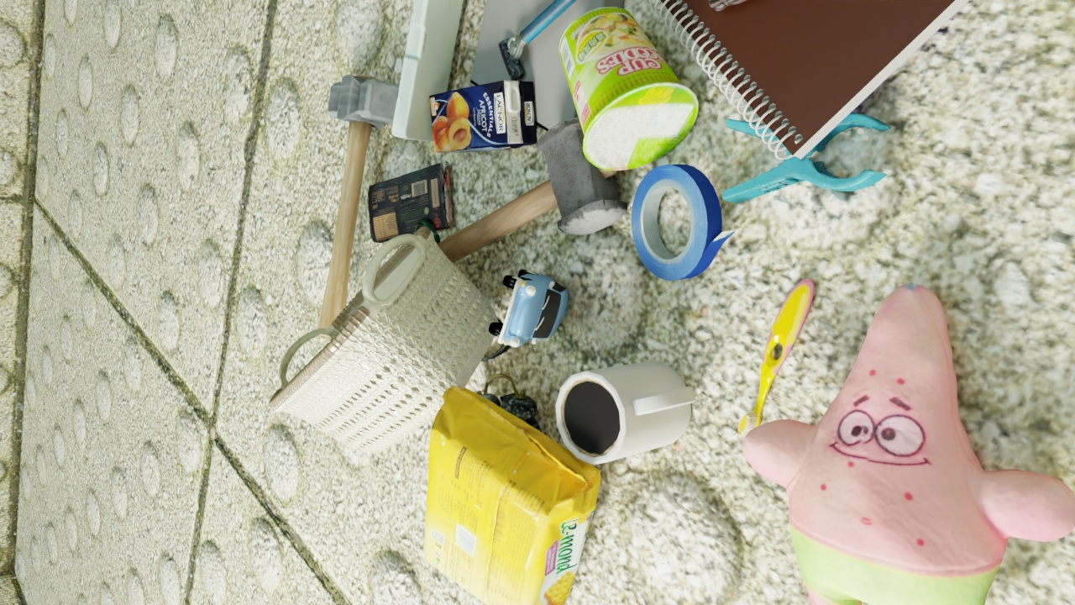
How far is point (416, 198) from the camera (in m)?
0.903
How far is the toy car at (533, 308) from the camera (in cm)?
69.4
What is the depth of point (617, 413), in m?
0.601
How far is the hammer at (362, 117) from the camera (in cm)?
94.5
